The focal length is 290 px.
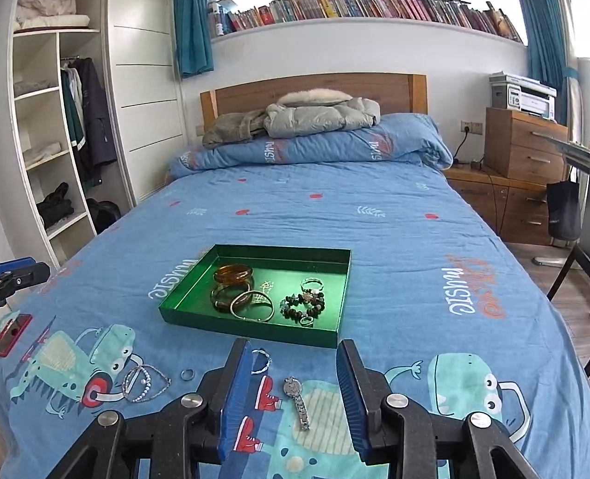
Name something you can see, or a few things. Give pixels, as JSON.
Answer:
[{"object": "plain ring", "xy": [188, 374]}]

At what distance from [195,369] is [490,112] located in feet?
6.992

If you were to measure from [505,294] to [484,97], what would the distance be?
5.875 feet

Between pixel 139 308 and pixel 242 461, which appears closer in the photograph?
pixel 242 461

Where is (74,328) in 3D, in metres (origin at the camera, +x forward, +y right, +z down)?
(0.449, -0.470, 0.173)

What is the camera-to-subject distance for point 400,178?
1.133 m

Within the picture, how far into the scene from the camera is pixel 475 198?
1.434 m

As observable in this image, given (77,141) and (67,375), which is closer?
(67,375)

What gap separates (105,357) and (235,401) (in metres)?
0.458

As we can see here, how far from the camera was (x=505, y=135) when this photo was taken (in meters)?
1.311

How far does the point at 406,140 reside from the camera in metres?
1.326

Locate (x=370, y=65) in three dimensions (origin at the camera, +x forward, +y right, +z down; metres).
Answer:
(1.606, 0.492, -1.172)

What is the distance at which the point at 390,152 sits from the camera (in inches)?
53.34

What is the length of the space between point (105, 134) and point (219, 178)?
817mm

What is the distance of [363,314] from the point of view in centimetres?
42.7

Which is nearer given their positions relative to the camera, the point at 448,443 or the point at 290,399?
the point at 448,443

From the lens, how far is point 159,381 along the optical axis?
0.341 m

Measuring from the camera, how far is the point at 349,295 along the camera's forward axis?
1.545ft
